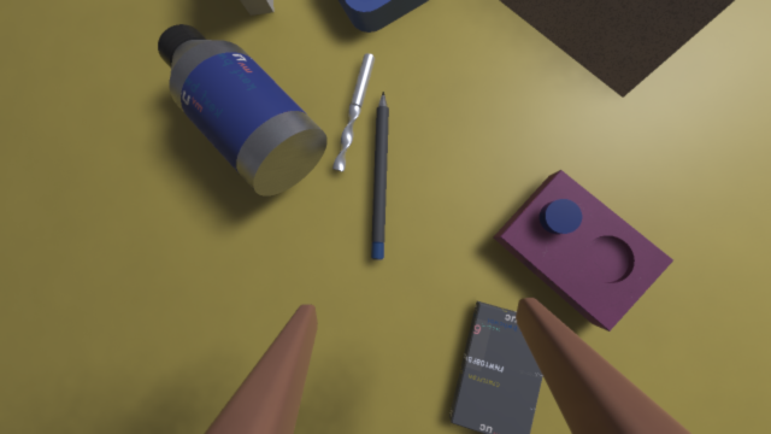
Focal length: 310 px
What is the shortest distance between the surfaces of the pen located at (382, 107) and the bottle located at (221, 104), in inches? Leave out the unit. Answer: 1.2
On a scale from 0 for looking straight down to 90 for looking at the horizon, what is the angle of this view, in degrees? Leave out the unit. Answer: 7
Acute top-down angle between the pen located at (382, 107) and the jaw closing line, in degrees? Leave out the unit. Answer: 86
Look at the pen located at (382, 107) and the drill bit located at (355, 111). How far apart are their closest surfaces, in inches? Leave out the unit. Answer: 0.4
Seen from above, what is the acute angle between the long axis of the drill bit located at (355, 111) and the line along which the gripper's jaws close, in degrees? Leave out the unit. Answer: 74
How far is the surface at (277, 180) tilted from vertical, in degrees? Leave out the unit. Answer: 0
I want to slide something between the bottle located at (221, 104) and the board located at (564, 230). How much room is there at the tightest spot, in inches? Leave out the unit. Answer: 4.8
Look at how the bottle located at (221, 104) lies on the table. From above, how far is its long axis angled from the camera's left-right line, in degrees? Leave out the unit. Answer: 46
